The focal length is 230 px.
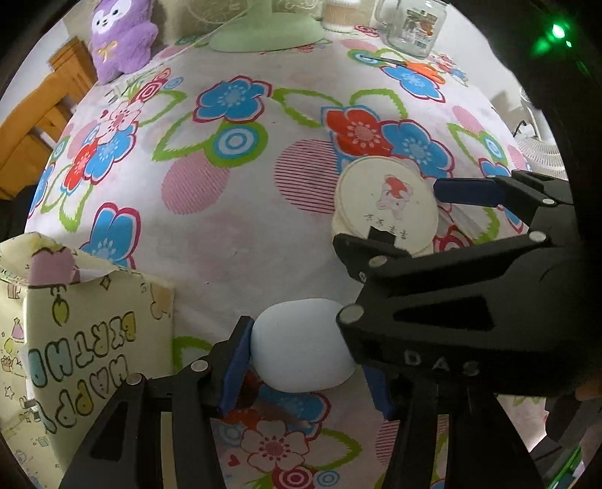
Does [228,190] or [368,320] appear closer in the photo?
[368,320]

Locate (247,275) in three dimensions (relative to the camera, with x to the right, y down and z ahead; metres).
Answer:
(-0.033, 0.007, 0.131)

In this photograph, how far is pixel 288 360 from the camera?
100 millimetres

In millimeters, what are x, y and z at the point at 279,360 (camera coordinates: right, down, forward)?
(-11, 45, 100)

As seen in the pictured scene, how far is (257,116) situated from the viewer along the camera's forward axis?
0.162m

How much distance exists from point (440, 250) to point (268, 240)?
0.386ft

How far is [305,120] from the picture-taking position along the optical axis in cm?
16.3

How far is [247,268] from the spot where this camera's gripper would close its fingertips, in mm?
45

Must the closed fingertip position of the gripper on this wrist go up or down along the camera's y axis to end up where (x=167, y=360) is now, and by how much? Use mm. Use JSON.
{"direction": "down", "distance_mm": 20}

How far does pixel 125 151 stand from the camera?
0.498 feet

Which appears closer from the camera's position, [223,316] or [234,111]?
[223,316]

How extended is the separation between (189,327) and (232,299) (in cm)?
3.3

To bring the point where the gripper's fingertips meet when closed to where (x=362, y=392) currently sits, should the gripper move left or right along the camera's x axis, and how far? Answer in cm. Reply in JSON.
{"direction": "right", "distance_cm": 3.5}

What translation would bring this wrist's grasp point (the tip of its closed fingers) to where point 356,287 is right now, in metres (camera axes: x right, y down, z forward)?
(0.032, -0.020, 0.003)

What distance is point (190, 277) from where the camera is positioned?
0.423ft

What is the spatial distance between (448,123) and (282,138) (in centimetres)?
18.4

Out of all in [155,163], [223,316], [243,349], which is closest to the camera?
[243,349]

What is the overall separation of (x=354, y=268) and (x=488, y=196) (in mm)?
103

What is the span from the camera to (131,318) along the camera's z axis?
0.256 feet

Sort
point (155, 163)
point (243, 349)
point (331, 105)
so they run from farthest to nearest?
point (331, 105) → point (155, 163) → point (243, 349)

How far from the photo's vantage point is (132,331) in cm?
7.7

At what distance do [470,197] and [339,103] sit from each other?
0.138 meters

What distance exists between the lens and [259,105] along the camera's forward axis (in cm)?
16.6

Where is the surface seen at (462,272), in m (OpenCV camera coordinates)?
(0.050, 0.003, 0.060)

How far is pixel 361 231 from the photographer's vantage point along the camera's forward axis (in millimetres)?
132

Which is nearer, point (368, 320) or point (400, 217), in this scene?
point (368, 320)

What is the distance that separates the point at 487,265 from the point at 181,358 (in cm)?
15.5
